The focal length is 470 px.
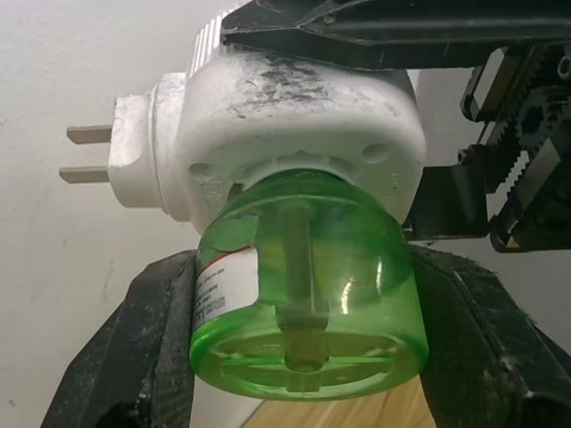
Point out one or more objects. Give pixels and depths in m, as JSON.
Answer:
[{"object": "white mosquito repellent heater", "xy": [286, 121], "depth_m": 0.084}]

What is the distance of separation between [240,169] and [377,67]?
0.032 metres

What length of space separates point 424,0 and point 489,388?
0.207 ft

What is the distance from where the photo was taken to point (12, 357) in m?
0.214

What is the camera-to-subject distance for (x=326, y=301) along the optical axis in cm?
7.1

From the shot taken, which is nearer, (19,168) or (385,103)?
(385,103)

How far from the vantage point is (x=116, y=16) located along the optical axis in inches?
9.30

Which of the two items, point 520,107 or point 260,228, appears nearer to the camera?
point 260,228

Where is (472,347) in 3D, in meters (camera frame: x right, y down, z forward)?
(0.026, 0.019, 0.067)

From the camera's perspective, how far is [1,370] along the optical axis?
21.0cm

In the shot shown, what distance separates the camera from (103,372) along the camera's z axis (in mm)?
61

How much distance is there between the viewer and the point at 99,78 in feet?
0.765

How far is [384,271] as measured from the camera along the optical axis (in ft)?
0.254

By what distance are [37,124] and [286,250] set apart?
177 millimetres

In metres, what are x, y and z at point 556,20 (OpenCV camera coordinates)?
(0.047, -0.034, 0.086)

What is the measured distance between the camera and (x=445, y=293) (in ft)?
0.252

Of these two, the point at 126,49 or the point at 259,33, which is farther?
the point at 126,49
